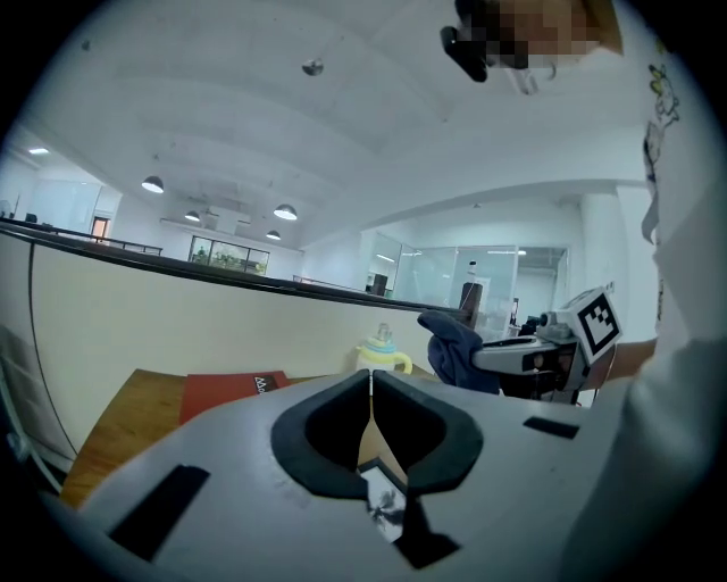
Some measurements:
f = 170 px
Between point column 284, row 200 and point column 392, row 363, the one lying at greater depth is point column 284, row 200.
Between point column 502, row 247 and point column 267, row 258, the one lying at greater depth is point column 267, row 258.
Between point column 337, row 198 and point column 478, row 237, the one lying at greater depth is point column 337, row 198.
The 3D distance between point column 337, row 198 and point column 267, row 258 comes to 3.0 m.
